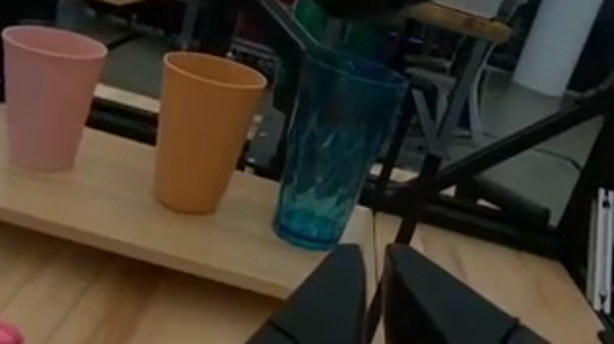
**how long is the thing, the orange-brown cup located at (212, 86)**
13.3 cm

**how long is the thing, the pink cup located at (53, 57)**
12.4 cm

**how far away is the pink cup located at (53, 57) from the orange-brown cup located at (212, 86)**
13.0 cm

